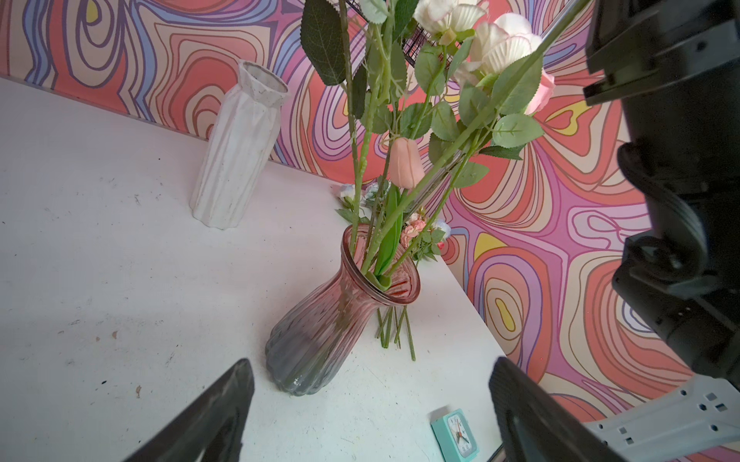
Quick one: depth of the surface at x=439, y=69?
27.2 cm
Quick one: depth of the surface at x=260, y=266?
43.9 cm
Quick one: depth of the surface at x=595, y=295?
64.3 cm
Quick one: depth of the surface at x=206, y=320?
33.5 cm
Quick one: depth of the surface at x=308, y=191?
67.5 cm
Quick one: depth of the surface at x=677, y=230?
14.2 cm
